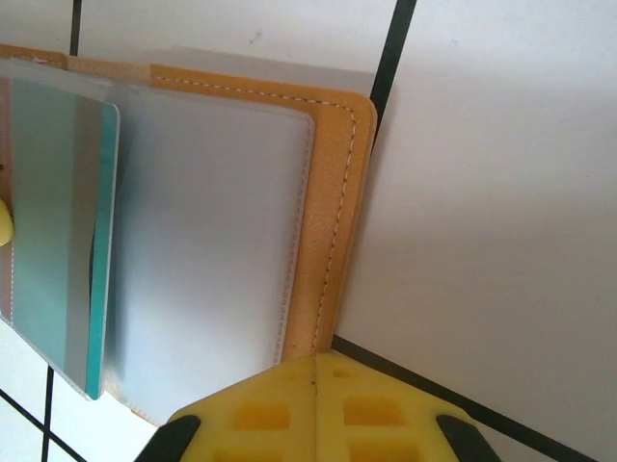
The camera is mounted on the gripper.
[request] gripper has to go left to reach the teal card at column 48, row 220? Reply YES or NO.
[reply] YES.
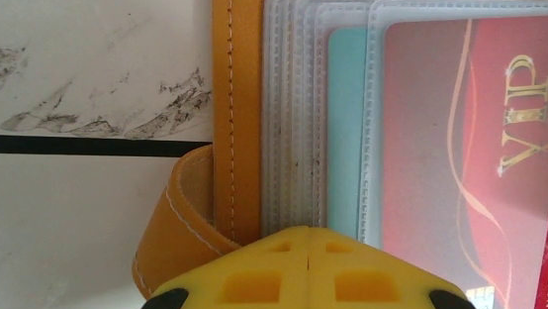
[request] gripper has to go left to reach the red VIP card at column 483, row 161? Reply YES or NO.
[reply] NO.
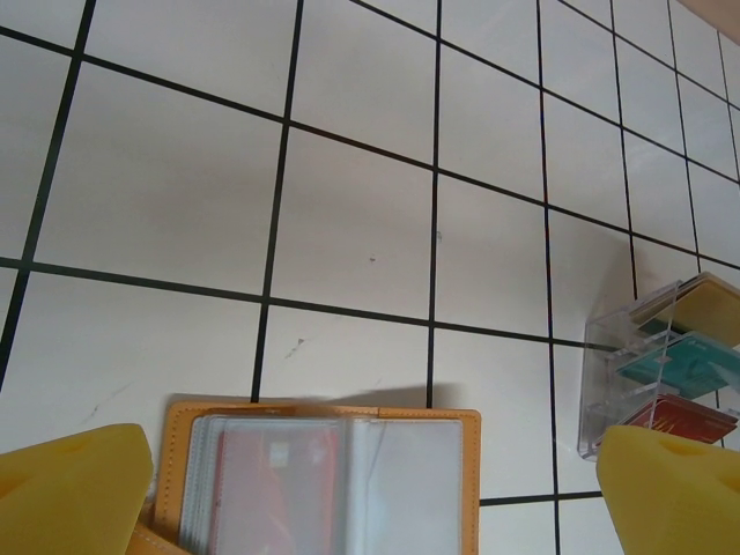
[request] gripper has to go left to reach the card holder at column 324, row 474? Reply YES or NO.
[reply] YES.
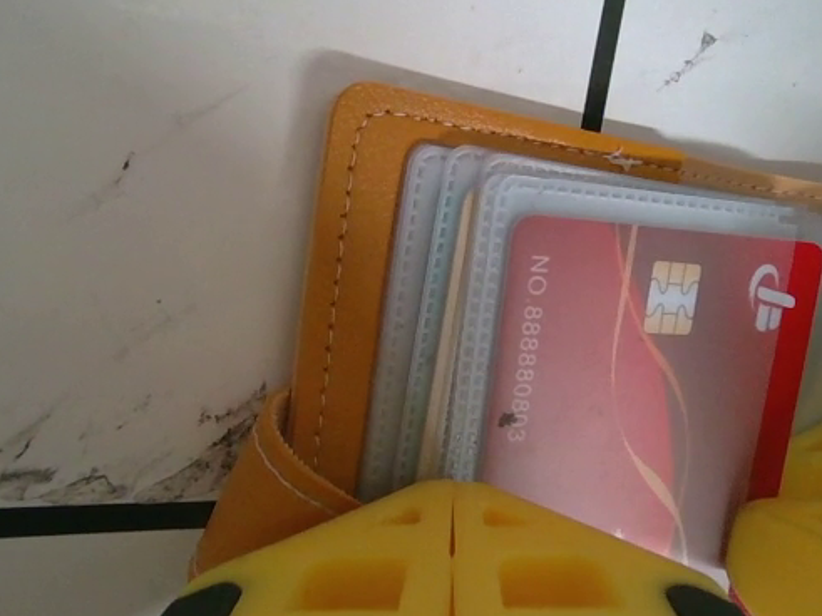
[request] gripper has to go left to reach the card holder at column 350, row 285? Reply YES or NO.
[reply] YES.
